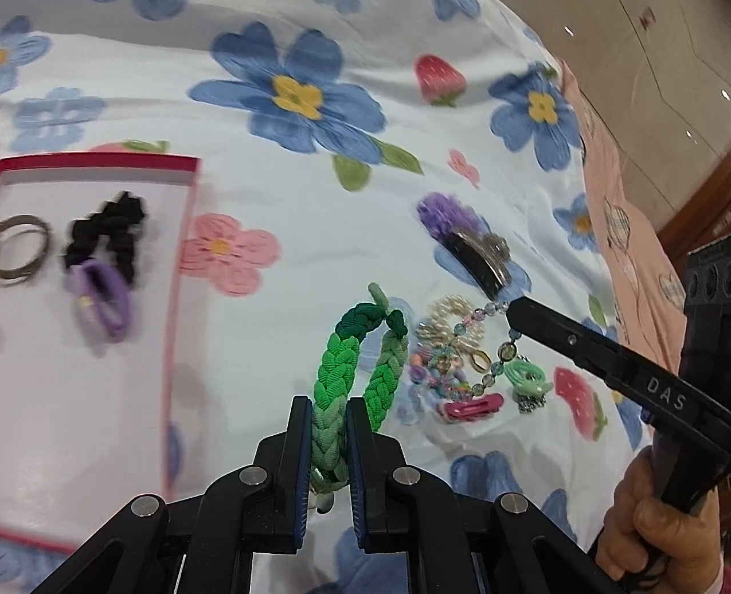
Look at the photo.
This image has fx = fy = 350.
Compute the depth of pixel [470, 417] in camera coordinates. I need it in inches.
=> 10.1
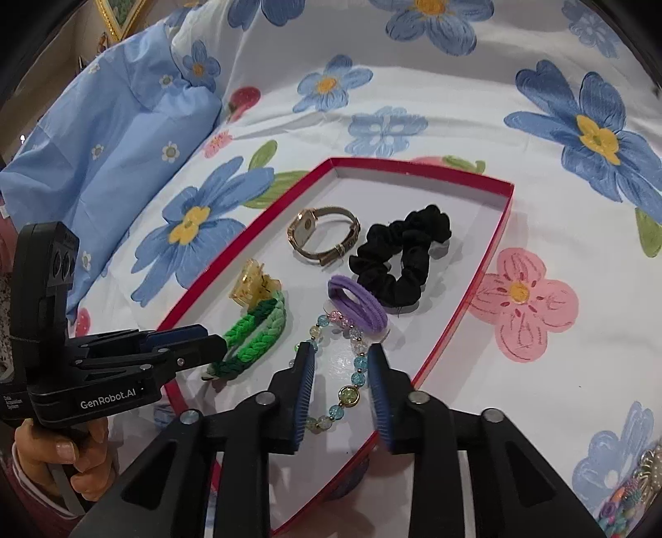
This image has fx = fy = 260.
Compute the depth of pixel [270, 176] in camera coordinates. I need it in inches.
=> 12.4
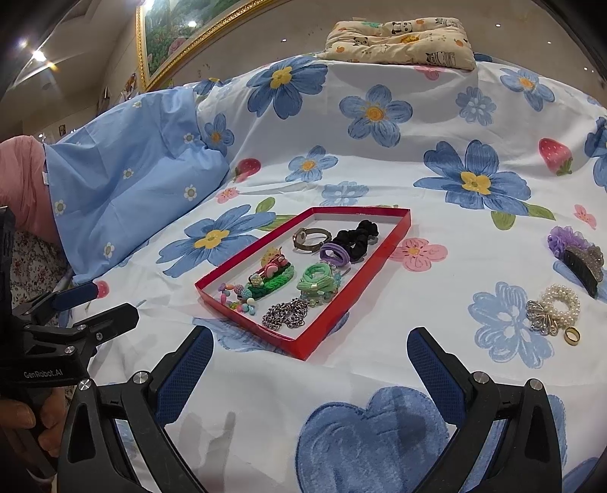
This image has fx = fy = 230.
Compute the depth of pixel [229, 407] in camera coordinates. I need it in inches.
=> 5.6
